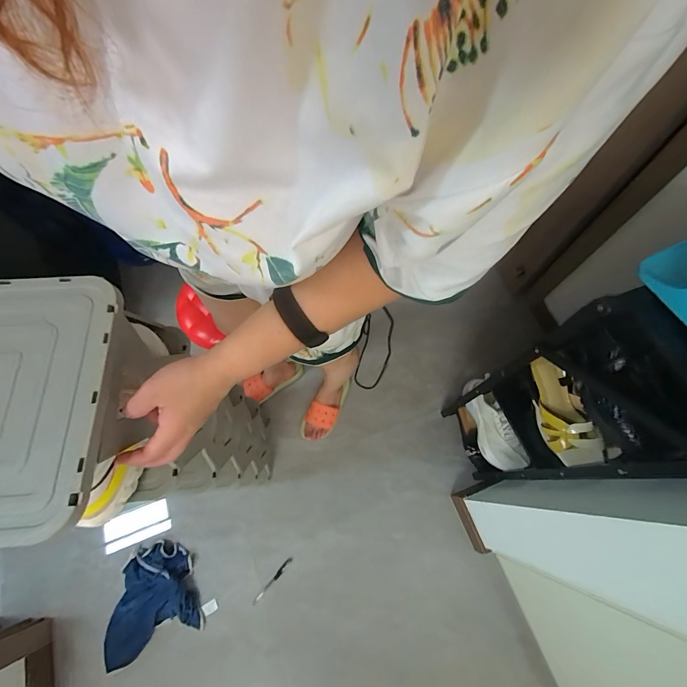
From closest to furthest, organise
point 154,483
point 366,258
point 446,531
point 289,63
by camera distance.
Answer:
point 289,63
point 366,258
point 154,483
point 446,531

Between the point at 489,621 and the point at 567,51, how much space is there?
125.6 centimetres

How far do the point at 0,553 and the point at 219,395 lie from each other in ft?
4.479

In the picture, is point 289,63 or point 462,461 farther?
point 462,461

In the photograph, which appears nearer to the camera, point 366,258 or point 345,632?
point 366,258

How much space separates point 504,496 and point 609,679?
0.356 metres

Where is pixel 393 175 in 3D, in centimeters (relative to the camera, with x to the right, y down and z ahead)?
(1.9, -6.5, 13.2)

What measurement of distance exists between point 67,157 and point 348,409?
1.078 meters

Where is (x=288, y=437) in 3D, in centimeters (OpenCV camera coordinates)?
(-18.4, 31.5, 114.7)

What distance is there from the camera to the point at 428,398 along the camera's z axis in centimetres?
118.4

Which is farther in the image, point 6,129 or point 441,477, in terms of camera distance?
point 441,477

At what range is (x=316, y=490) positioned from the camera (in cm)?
109.6

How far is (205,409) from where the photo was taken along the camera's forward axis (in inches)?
13.38

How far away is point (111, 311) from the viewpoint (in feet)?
1.184

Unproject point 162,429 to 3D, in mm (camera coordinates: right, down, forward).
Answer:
(-177, 84, 333)

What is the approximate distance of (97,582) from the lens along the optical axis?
0.962 meters

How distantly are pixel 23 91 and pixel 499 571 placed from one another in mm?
1314

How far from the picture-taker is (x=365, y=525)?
3.433 ft

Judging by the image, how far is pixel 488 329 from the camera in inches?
51.64

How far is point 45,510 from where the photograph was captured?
286 mm

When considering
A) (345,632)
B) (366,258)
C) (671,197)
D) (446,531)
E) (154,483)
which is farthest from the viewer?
(446,531)

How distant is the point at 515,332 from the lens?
1277 mm

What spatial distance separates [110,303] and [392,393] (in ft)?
3.203
